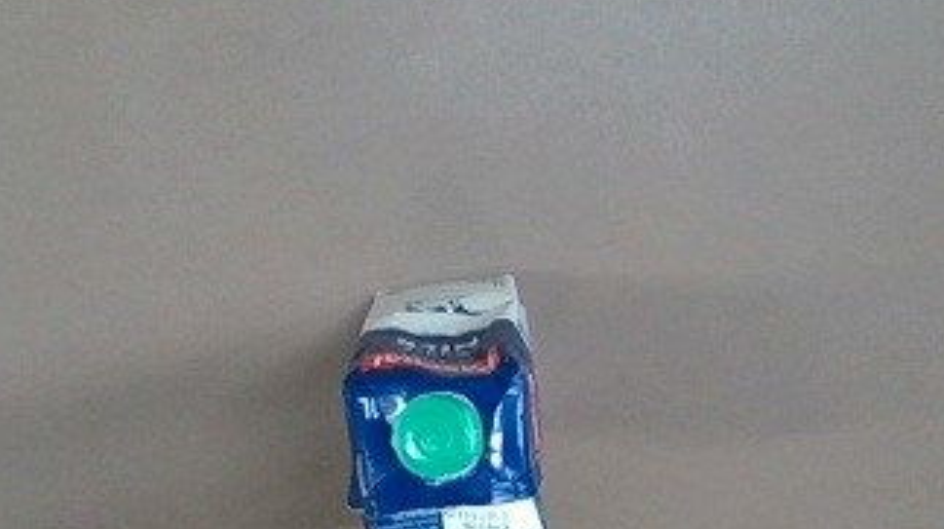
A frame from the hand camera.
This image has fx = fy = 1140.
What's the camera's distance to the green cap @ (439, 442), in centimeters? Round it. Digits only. 41
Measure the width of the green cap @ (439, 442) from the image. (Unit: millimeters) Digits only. 33
